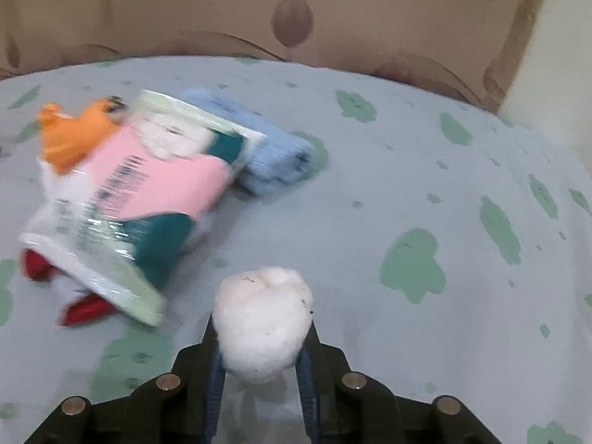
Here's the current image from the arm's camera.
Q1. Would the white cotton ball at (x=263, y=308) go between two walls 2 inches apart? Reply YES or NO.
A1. YES.

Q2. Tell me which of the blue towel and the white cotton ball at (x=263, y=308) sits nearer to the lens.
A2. white cotton ball

